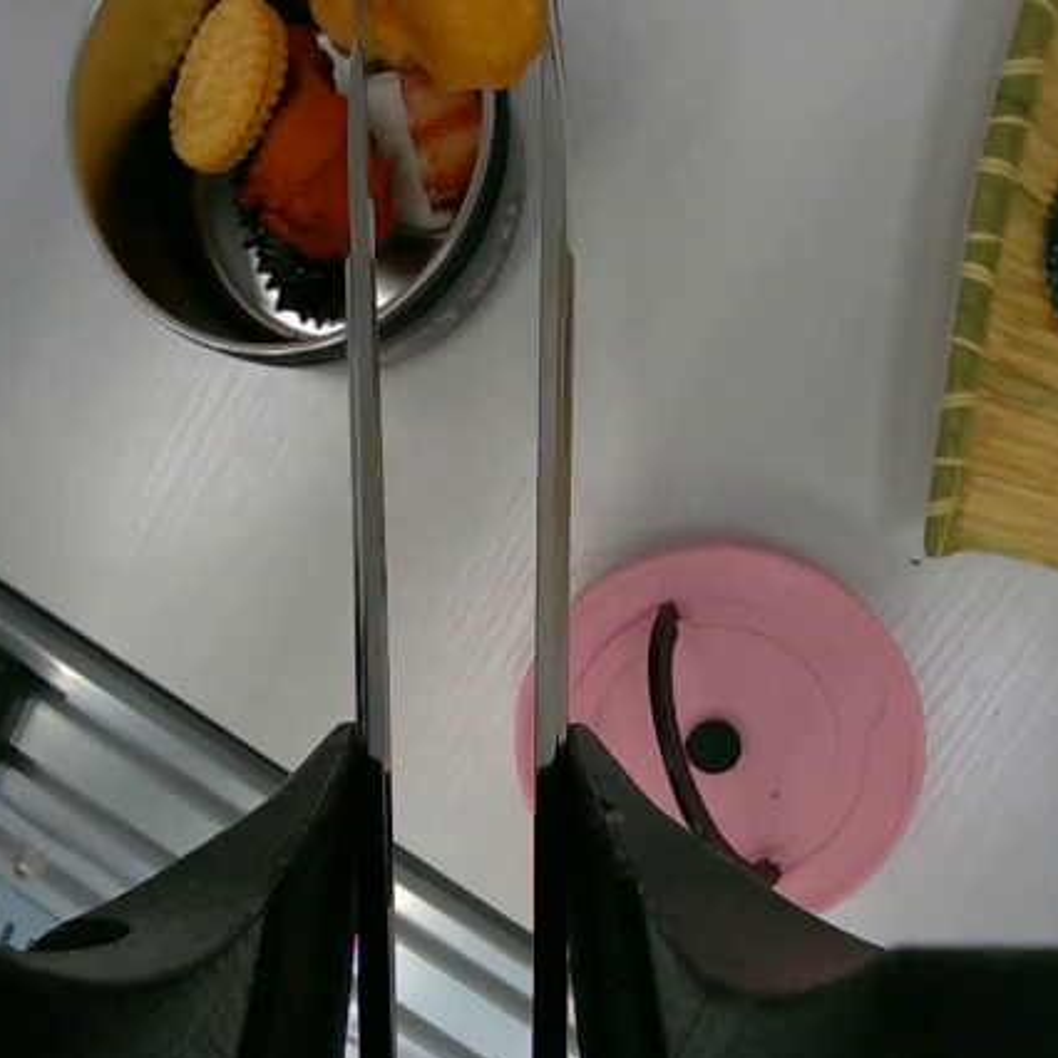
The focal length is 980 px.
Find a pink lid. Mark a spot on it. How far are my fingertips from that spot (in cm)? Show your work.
Where the fingertips would meet: pixel (462, 737), depth ≈ 14.9 cm
Pink lid: pixel (798, 706), depth ≈ 29.2 cm
Ahead = object depth - fingertip depth = 29.2 - 14.9 = 14.3 cm
Right of the fingertips ≈ 9.7 cm
Down from the fingertips ≈ 1.1 cm
Straight-line distance = sqrt(ahead^2 + right^2 + down^2) = sqrt(14.3^2 + 9.7^2 + 1.1^2) = 17.3 cm
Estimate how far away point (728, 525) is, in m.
0.303
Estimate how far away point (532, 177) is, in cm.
29.5
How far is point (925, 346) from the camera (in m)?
0.285
